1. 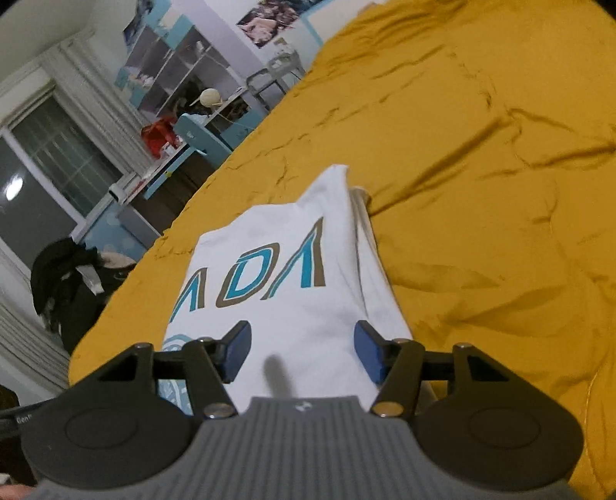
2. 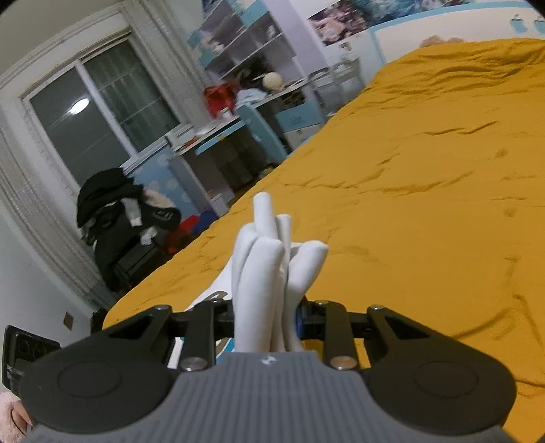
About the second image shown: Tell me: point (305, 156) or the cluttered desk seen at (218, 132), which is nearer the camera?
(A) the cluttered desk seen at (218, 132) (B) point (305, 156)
(B)
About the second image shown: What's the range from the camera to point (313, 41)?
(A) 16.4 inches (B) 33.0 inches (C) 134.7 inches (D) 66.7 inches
(D)
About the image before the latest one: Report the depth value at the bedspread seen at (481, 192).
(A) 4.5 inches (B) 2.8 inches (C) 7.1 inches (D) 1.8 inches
(C)
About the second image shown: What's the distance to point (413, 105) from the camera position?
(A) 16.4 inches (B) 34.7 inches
(B)
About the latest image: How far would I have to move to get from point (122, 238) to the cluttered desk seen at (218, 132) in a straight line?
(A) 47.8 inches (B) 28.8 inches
(A)
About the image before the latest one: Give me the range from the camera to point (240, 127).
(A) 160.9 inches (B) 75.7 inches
(B)
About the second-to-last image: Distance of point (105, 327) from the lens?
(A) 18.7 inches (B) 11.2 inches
(A)
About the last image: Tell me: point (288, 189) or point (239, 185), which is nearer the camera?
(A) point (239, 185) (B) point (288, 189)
(B)
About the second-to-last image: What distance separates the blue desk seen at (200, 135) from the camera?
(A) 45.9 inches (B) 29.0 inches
(A)
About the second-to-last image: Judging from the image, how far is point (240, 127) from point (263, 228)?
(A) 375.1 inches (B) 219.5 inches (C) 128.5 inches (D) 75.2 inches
(D)
